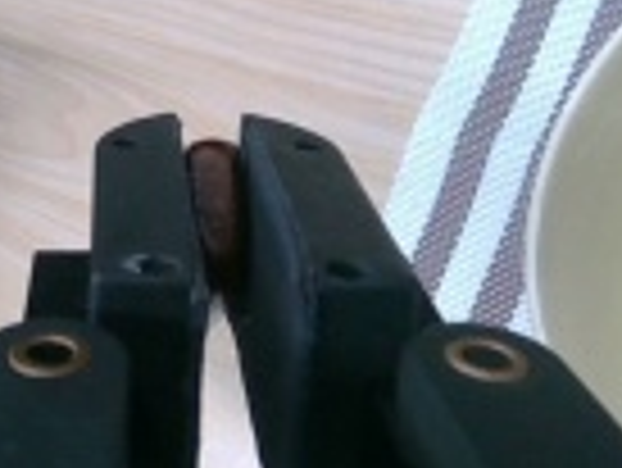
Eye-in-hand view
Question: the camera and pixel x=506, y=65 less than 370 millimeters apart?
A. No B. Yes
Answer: B

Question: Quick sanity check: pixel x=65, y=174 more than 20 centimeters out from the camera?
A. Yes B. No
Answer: A

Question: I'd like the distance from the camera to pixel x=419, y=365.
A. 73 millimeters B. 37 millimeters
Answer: A

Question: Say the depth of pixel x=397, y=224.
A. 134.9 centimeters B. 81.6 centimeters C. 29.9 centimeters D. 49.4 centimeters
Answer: C

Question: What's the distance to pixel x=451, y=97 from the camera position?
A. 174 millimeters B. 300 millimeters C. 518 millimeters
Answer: B

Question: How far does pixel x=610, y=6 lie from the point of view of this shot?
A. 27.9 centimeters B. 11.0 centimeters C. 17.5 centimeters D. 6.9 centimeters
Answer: A

